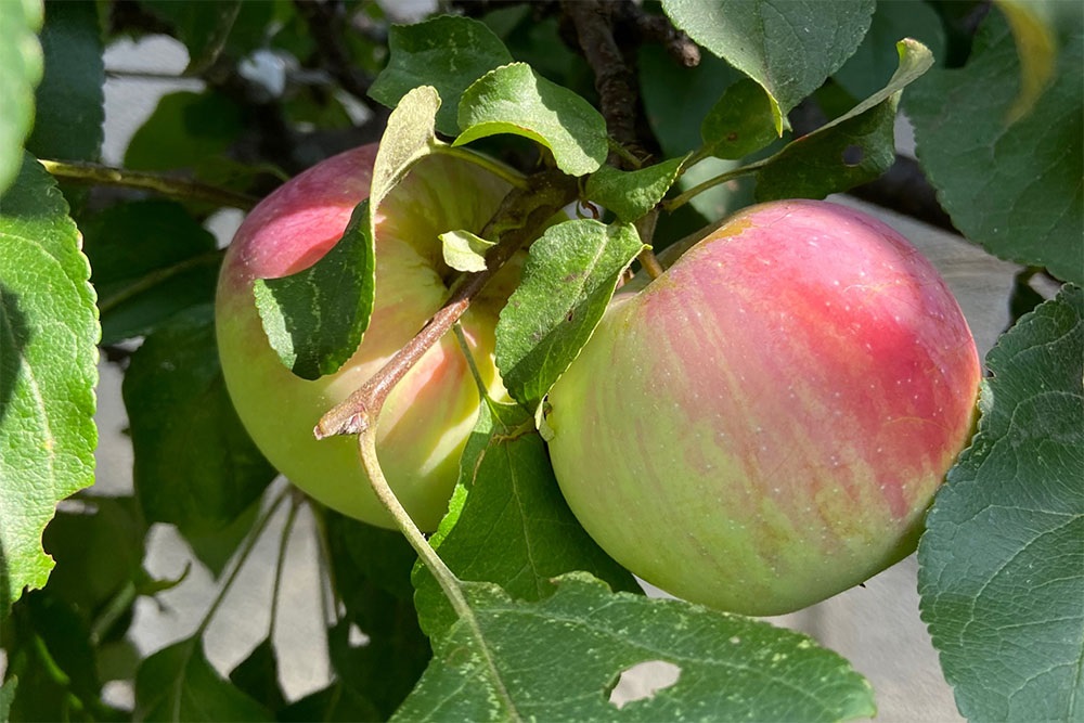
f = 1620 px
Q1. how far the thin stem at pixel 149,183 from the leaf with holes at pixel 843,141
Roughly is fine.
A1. 14 cm

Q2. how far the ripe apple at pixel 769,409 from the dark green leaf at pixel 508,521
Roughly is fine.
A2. 5 cm

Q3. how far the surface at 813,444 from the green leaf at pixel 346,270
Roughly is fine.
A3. 8 cm

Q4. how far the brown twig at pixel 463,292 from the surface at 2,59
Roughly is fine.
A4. 9 cm

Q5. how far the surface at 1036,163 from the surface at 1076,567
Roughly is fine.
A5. 8 cm

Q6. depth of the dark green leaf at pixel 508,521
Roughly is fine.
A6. 28 cm

